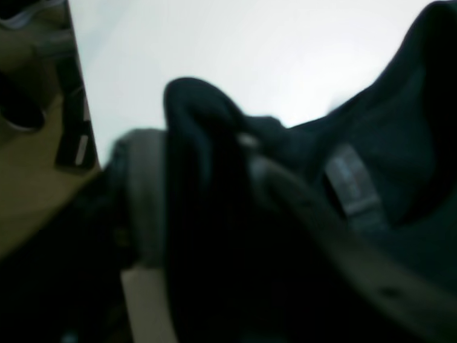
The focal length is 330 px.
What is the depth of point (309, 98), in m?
0.22
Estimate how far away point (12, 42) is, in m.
1.13
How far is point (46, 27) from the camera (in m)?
1.15
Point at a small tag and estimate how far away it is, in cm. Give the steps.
Location: (354, 192)
Opposite edges: (335, 148), (374, 229)
Apparent size = √((374 - 335)² + (229 - 148)²) = 90 px
Physical size ≈ 4.6 cm
Depth = focal length · physical size / apparent size = 330 · 4.6 / 90 = 16.9 cm
